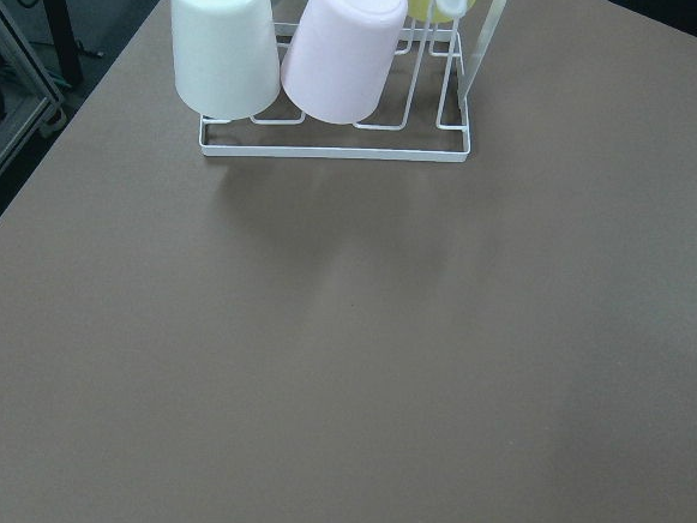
Question: Could you estimate how far the spot at pixel (359, 306) is from the camera in centimetres?
Answer: ~43.5 cm

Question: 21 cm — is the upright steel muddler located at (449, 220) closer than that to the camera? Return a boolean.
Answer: I can't see the upright steel muddler here.

Question: How far from the camera would you say the spot at pixel (64, 265) is in centimetres?
Answer: ~42.6 cm

